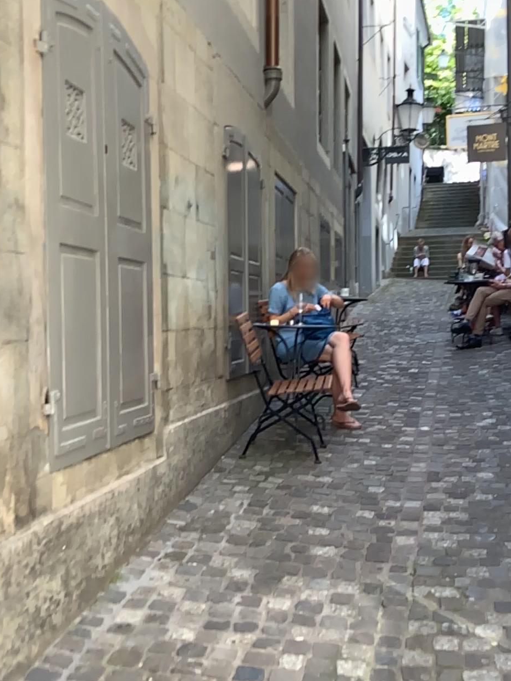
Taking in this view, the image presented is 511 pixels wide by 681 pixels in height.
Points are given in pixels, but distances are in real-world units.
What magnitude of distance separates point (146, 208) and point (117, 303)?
0.56 metres

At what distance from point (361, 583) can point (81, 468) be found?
3.84ft

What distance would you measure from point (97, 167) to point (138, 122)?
54 cm

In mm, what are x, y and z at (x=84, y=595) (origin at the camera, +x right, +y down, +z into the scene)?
(-618, 924, 3168)

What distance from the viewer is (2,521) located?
8.41 feet

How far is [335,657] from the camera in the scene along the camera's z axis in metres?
2.82

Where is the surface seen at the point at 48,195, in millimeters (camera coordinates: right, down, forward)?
(-691, -481, 2920)

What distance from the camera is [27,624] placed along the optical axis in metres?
2.70

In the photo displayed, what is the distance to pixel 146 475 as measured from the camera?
12.5 feet

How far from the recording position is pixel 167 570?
3.49 m

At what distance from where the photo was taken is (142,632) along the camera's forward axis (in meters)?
2.96

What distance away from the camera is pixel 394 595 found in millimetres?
3267

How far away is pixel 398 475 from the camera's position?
4.82 m

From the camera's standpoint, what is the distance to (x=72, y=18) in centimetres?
314

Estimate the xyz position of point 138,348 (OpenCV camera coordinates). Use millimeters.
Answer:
(-504, 34, 3772)
